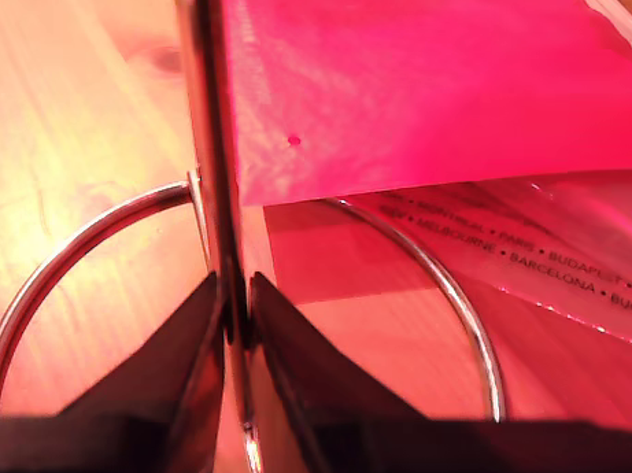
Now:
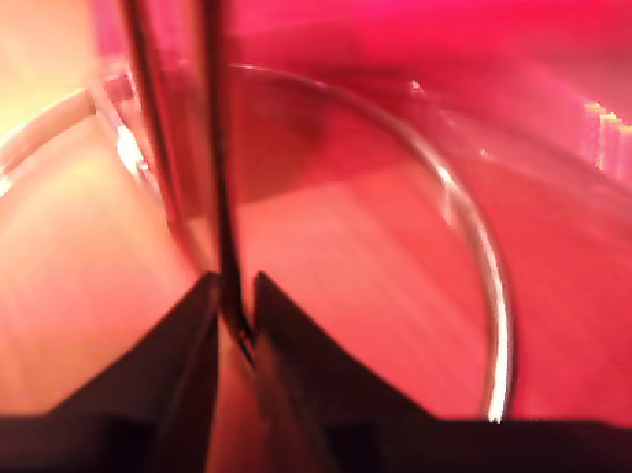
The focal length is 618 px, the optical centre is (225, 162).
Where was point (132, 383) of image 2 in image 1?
on the gripper
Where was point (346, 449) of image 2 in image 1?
on the gripper
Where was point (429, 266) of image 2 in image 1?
[540, 368]
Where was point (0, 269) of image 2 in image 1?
hidden
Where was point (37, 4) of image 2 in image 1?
[187, 115]
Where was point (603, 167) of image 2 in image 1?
out of view
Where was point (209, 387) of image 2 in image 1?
on the gripper
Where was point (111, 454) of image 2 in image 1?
on the gripper
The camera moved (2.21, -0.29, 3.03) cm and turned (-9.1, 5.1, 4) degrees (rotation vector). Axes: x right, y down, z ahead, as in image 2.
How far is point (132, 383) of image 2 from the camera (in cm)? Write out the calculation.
In image 1: it moves with the camera, so can't triangulate
Estimated depth ~ 8.6 cm
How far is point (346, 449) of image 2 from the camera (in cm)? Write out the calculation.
In image 1: it moves with the camera, so can't triangulate
Estimated depth ~ 6.5 cm
